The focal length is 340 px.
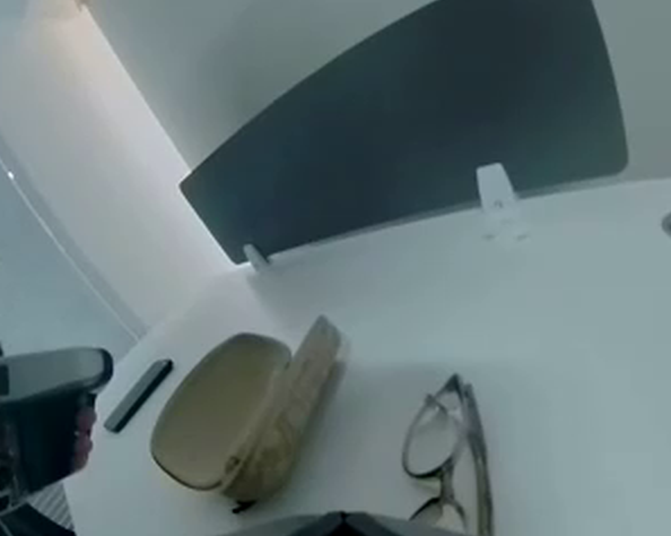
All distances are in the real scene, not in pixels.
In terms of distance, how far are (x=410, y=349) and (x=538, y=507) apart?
163 millimetres

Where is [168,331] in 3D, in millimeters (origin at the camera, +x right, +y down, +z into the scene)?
(-393, 137, 746)

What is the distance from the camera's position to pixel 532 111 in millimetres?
337

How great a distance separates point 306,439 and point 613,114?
0.430m

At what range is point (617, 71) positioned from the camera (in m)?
0.295

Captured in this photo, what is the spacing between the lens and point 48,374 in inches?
6.48

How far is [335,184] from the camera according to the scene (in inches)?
21.39

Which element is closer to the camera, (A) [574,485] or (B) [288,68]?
(A) [574,485]

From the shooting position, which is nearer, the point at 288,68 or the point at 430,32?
the point at 430,32

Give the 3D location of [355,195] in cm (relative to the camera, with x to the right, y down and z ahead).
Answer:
(3.1, -11.3, 53.6)

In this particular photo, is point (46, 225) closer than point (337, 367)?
No

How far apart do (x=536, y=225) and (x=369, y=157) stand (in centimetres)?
24.3

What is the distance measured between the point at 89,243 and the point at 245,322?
24.75 inches

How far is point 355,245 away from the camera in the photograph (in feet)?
1.822

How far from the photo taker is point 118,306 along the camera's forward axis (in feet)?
2.826

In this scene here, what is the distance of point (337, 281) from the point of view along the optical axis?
468mm

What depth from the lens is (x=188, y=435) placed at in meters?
0.226

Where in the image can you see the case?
[222,412]
